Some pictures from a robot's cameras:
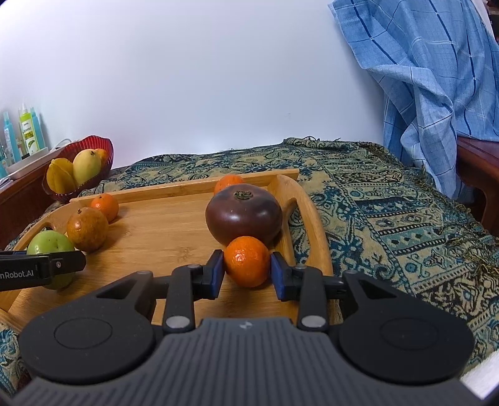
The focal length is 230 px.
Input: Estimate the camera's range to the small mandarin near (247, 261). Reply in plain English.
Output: The small mandarin near (247, 261) appears at a camera distance of 12.9 cm.
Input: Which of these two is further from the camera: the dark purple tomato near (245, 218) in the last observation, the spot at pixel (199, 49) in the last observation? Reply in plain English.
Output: Seen from the camera, of the dark purple tomato near (245, 218) in the last observation and the spot at pixel (199, 49) in the last observation the further one is the spot at pixel (199, 49) in the last observation.
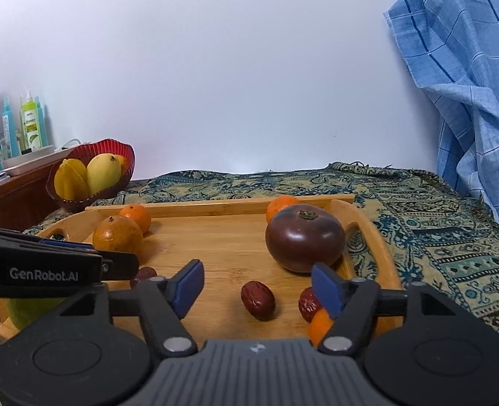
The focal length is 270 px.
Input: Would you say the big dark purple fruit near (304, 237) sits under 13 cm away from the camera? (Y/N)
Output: N
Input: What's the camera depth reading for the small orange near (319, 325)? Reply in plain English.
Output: The depth of the small orange near (319, 325) is 13.2 cm.
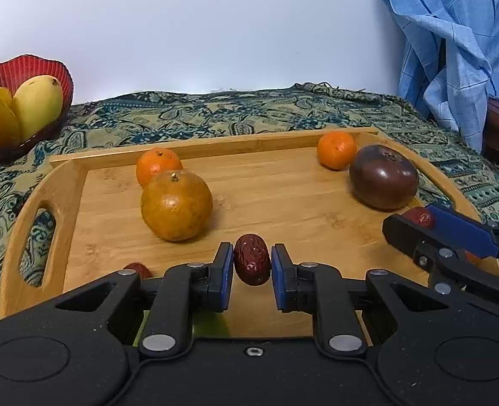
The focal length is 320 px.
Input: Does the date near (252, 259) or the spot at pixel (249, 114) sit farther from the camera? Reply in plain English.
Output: Between the date near (252, 259) and the spot at pixel (249, 114), the one lying at greater depth is the spot at pixel (249, 114).
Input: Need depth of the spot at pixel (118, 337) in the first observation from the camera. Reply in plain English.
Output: The spot at pixel (118, 337) in the first observation appears at a camera distance of 4.5 cm.
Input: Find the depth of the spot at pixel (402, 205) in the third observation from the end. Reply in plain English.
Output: The spot at pixel (402, 205) in the third observation from the end appears at a camera distance of 23.8 cm.
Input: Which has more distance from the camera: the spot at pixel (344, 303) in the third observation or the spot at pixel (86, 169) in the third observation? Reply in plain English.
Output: Depth comparison of the spot at pixel (86, 169) in the third observation and the spot at pixel (344, 303) in the third observation: the farther is the spot at pixel (86, 169) in the third observation.
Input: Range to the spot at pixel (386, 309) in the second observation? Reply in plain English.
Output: By my estimate, the spot at pixel (386, 309) in the second observation is 8.0 cm from the camera.
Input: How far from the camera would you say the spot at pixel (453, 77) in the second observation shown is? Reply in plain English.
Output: The image puts the spot at pixel (453, 77) in the second observation shown at a depth of 44.3 cm.
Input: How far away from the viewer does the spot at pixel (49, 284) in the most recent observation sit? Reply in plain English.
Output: The spot at pixel (49, 284) in the most recent observation has a depth from the camera of 17.9 cm.
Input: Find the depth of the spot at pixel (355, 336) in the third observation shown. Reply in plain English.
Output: The distance between the camera and the spot at pixel (355, 336) in the third observation shown comes out to 6.3 cm.
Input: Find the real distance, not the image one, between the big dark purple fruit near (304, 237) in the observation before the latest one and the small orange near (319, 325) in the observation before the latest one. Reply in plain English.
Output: As the crow flies, the big dark purple fruit near (304, 237) in the observation before the latest one to the small orange near (319, 325) in the observation before the latest one is 7.9 cm.
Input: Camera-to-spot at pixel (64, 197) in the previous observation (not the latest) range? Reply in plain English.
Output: The scene depth at the spot at pixel (64, 197) in the previous observation (not the latest) is 45.6 cm.
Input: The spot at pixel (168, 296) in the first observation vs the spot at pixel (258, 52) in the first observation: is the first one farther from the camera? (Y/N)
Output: N
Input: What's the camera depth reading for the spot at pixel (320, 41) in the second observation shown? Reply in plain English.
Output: Looking through the camera, the spot at pixel (320, 41) in the second observation shown is about 55.7 cm away.
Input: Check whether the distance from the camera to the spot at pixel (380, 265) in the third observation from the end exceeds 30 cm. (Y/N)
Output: N
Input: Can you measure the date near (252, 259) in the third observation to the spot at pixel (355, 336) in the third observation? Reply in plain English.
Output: Straight-line distance, the date near (252, 259) in the third observation to the spot at pixel (355, 336) in the third observation: 8.0 cm.
